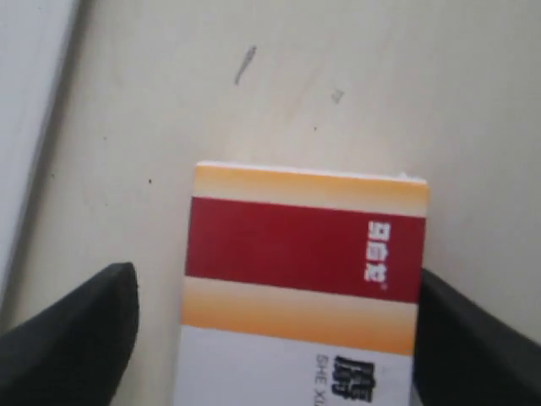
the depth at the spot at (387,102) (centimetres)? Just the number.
12.6
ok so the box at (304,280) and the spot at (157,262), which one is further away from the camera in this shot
spot at (157,262)
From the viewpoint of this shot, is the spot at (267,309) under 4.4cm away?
no
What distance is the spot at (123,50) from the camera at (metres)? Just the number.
0.141
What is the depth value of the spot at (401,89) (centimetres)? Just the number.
12.5
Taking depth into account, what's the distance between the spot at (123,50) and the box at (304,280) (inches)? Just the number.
3.9
